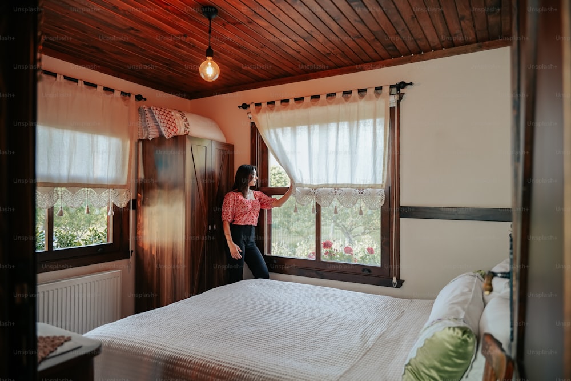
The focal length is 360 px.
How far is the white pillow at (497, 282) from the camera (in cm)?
185.1
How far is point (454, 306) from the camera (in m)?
1.71
